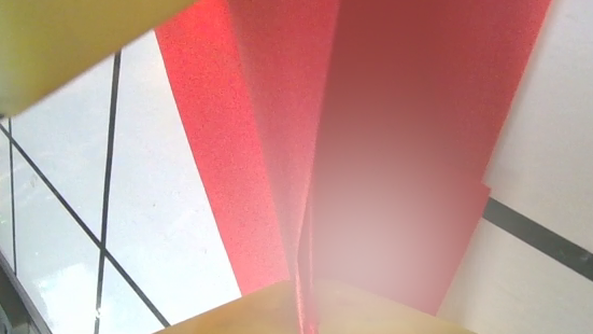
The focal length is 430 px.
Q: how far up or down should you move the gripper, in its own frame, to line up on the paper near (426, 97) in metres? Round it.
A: Up by 0.05 m
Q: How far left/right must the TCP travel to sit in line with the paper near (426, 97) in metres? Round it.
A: Right by 0.02 m
